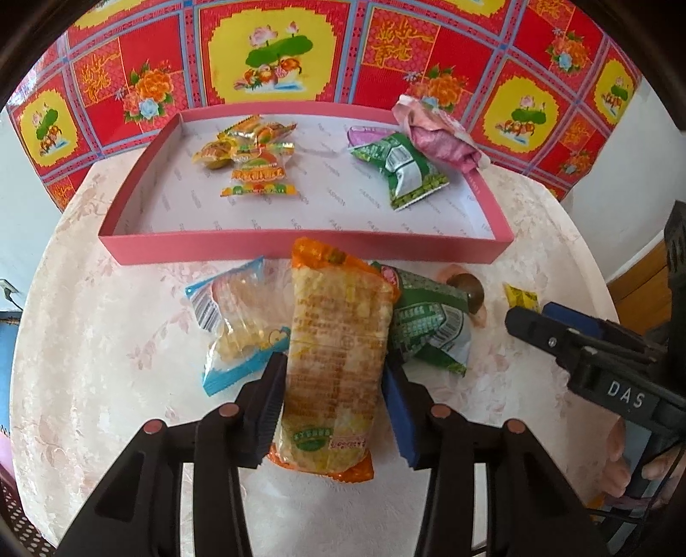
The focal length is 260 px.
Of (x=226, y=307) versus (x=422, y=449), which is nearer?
(x=422, y=449)

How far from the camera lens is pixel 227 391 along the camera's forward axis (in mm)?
117

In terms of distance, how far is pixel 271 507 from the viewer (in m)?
0.093

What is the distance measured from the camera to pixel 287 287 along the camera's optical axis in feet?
0.484

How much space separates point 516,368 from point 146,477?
201mm

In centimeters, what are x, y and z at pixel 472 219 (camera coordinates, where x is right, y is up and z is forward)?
(12.2, 6.3, 19.7)

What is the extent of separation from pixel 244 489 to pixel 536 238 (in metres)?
0.315

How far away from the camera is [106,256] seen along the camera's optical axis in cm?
14.0

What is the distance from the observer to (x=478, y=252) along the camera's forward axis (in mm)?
161

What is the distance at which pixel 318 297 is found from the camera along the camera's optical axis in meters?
0.105

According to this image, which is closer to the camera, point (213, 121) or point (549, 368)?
point (549, 368)

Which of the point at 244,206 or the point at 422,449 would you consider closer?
the point at 422,449

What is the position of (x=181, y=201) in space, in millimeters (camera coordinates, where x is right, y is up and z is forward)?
(-115, 69, 167)

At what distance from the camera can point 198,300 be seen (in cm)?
12.6

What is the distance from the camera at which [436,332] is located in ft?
0.380

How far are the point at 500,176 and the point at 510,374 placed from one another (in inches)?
9.68

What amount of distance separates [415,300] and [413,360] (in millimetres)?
38
